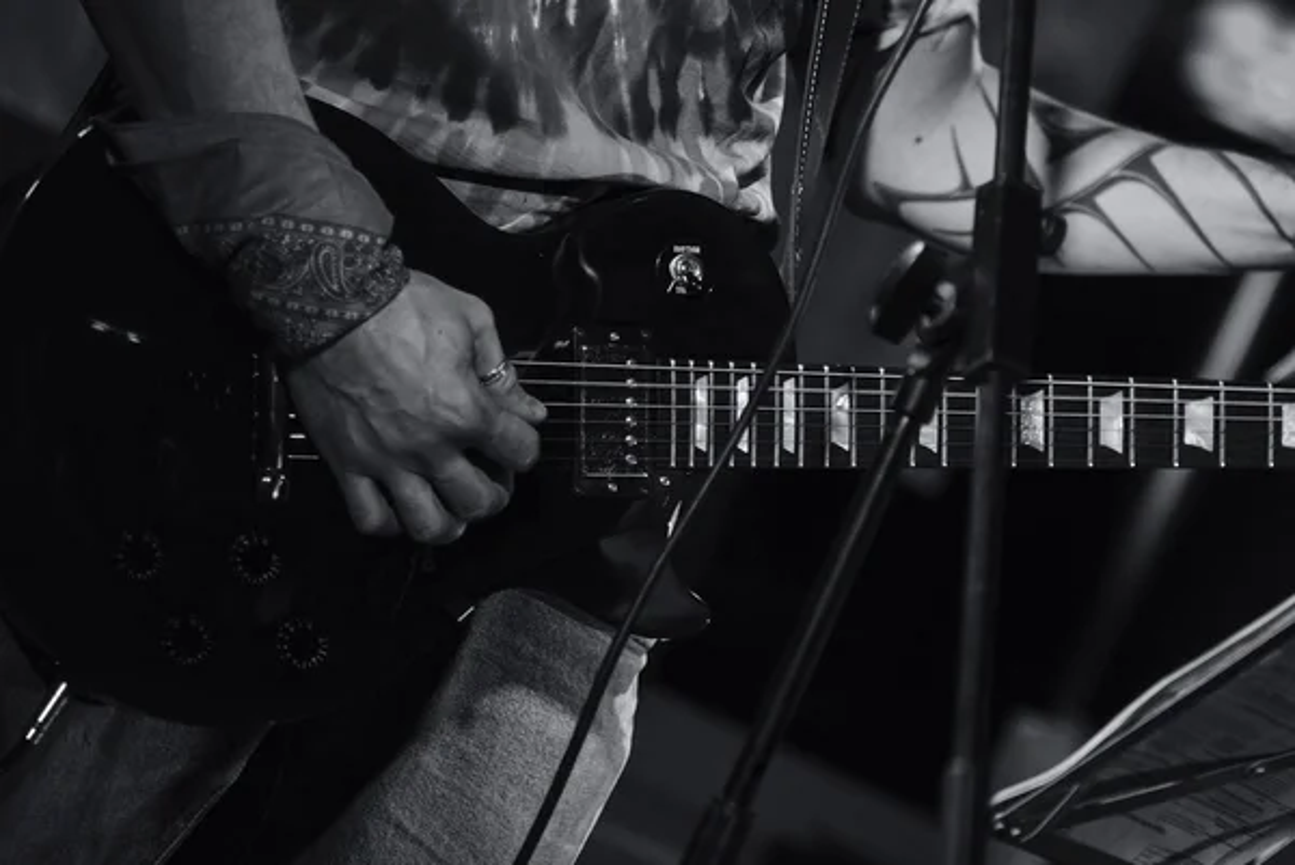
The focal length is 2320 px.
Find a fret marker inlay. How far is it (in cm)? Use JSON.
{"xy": [702, 415], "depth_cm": 121.3}
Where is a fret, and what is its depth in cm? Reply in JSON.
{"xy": [674, 415], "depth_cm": 120.8}
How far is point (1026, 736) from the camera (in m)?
1.447
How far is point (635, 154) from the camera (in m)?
1.274
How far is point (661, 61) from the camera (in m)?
1.311
